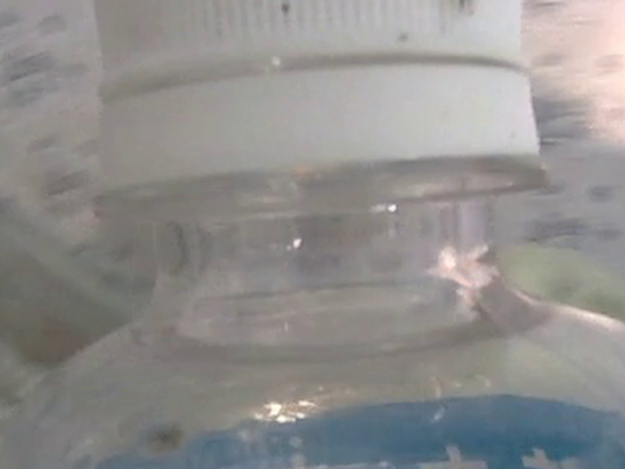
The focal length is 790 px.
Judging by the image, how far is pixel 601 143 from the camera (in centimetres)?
49.4

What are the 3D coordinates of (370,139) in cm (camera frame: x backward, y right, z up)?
(-8.7, 0.6, 1.0)

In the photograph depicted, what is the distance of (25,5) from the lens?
516 mm

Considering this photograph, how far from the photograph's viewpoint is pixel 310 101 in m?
0.086

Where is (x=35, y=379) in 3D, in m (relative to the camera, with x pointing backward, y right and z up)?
(-0.502, -0.176, -0.092)

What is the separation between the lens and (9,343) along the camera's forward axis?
51.1 centimetres

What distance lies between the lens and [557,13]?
459 millimetres

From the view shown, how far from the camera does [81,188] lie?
581mm

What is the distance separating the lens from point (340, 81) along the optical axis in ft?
0.282

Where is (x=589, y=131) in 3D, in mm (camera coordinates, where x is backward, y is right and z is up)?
(-491, 174, 64)

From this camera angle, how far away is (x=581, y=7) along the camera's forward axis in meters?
0.455

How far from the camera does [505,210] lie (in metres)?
0.528
